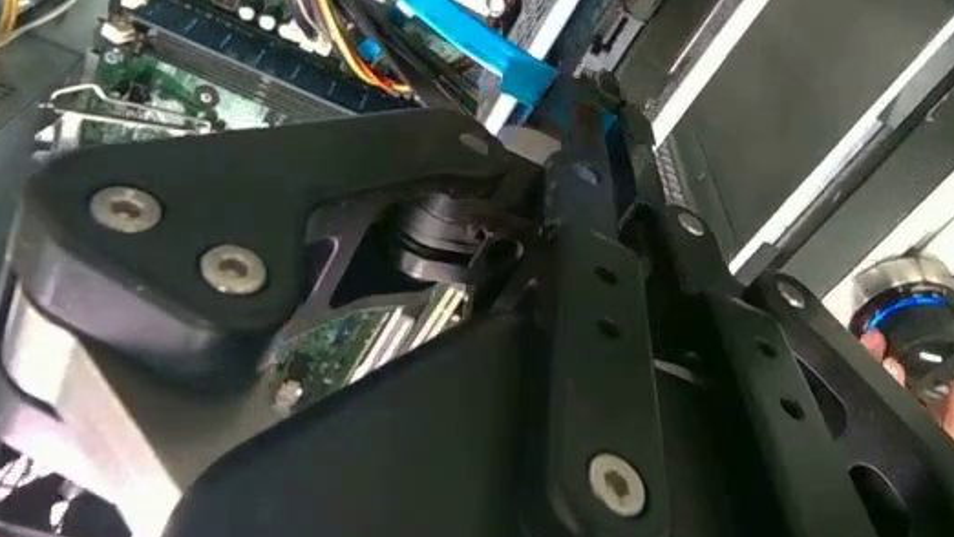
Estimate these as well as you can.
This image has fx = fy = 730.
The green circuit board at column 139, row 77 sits 0.34 m from the camera.
